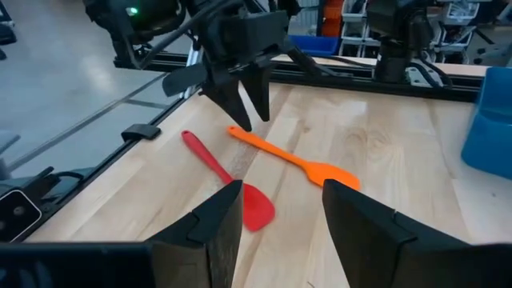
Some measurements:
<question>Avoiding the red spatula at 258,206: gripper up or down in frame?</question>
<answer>up</answer>
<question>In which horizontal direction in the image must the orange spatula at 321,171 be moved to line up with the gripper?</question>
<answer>left</answer>
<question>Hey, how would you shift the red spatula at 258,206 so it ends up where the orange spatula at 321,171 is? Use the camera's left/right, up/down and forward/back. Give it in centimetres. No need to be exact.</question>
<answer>8 right; 3 up; 4 forward</answer>
